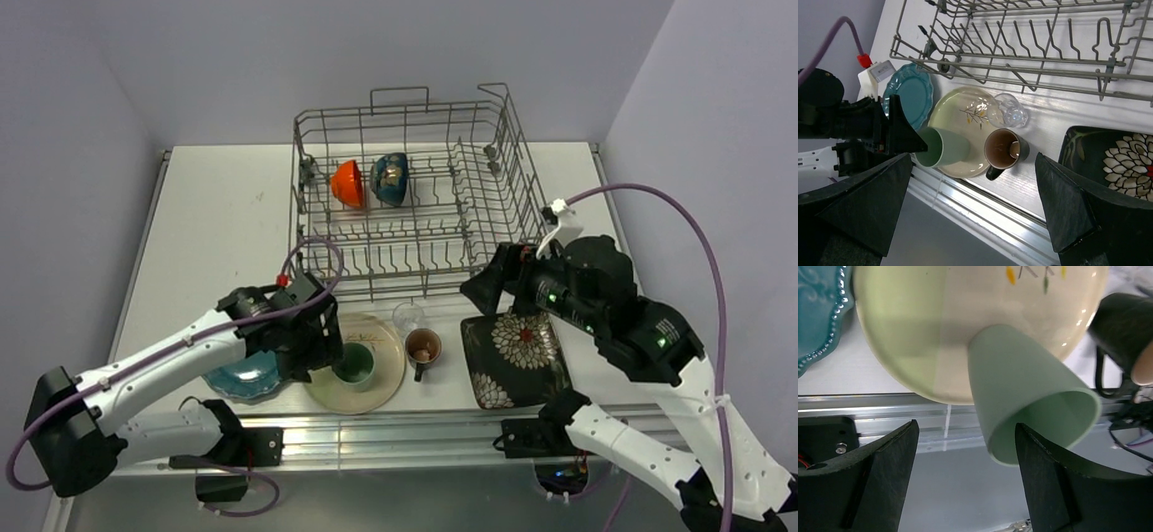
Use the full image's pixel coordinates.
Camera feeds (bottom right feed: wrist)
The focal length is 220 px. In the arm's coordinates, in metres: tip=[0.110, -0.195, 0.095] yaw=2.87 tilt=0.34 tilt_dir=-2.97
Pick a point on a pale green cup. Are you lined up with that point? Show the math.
Pale green cup: at (1031, 410)
Where the gripper would land: (942, 362)
Error right in the picture ≈ 0.060 m
Error up in the picture ≈ -0.014 m
Picture right, in the arm's axes = (cos(yaw), sin(yaw)) = (cos(2.87), sin(2.87)) = (-0.963, 0.268)
Picture up, in the arm's axes = (-sin(yaw), cos(yaw)) = (-0.268, -0.963)
Move = error right × picture right + error up × picture up = 0.060 × (-0.963, 0.268) + (-0.014) × (-0.268, -0.963) = (-0.054, 0.030) m
Target = tip + move = (0.110, -0.195) + (-0.054, 0.030) = (0.056, -0.165) m
Length of the move = √((-0.054)² + 0.030²) = 0.062 m
Lined up (within 0.02 m)? 0.062 ≥ 0.02, so no
